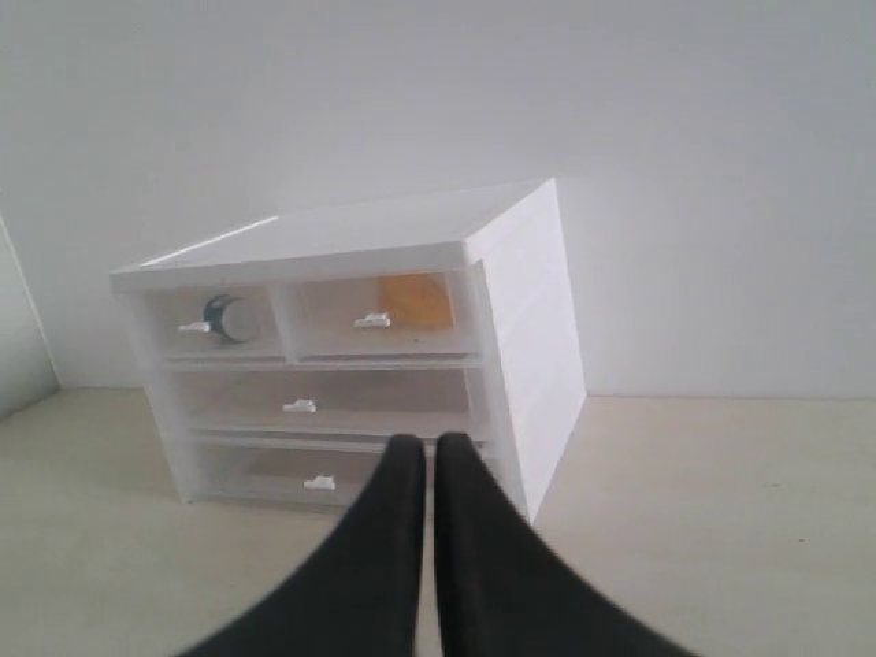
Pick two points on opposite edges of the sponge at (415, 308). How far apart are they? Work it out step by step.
Physical span: about 4.2 cm
Opposite edges: (415, 274), (415, 329)
Span in the image = 329 - 274 = 55 px
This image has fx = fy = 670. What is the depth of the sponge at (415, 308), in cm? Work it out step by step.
Distance = focal length * physical span / span in the image = 670 * 4.2 / 55 = 51.2 cm
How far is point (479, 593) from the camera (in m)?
0.07
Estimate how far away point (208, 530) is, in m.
0.61
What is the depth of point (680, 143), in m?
0.61
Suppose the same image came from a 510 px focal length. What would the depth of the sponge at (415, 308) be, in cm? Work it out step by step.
Distance = focal length * physical span / span in the image = 510 * 4.2 / 55 = 38.9 cm
